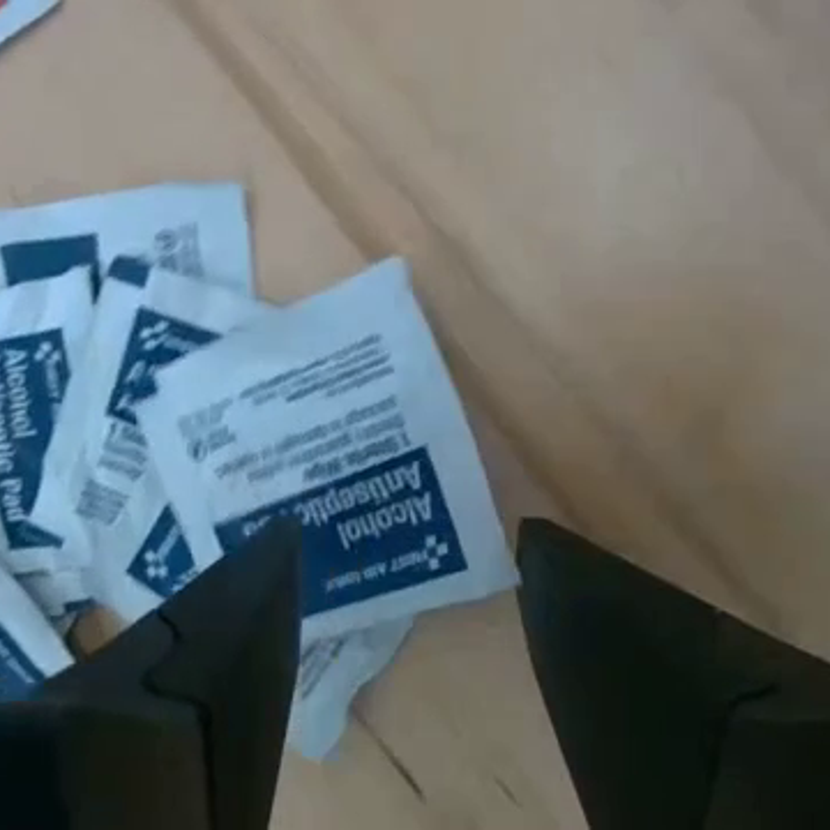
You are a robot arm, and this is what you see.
[request] Could the gripper sweep through the whole right half of the photo and hit the white alcohol packet @ (171, 222)?
[reply] No
[request] Between the white alcohol packet @ (171, 222) and the wipe packet @ (300, 418), which has the smaller pixel column number, counting from the image's left edge: the wipe packet @ (300, 418) or the white alcohol packet @ (171, 222)?
[reply] The white alcohol packet
